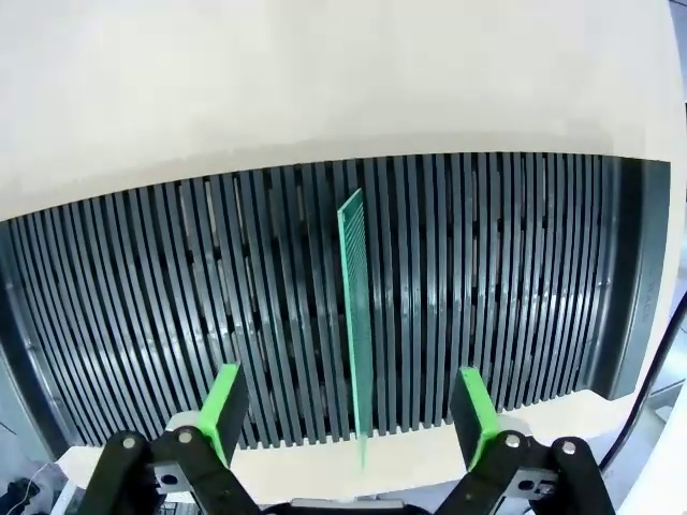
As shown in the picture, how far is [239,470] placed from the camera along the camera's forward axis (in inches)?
10.39

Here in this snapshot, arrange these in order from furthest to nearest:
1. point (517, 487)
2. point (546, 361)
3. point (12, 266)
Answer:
1. point (546, 361)
2. point (12, 266)
3. point (517, 487)

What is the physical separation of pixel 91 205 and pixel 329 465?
0.799ft

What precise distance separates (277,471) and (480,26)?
34.2 cm

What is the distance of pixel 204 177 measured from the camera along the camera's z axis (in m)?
0.19

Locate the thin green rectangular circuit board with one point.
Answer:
[354,311]

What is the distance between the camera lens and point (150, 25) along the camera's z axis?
0.567ft

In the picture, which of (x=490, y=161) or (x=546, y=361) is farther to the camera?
(x=546, y=361)

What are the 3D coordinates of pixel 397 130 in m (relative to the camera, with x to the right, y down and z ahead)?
(0.031, -0.078, 0.207)

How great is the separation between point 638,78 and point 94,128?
382 millimetres

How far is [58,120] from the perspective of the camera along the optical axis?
181 mm

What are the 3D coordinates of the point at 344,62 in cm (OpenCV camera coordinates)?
(0.1, -11.4, 19.3)

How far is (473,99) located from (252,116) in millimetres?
129

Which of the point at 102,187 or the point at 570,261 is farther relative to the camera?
the point at 570,261

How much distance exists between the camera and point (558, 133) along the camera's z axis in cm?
21.5

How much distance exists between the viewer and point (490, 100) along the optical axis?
0.21m

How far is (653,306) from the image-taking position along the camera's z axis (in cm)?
20.8

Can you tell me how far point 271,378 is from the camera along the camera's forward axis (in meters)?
0.23
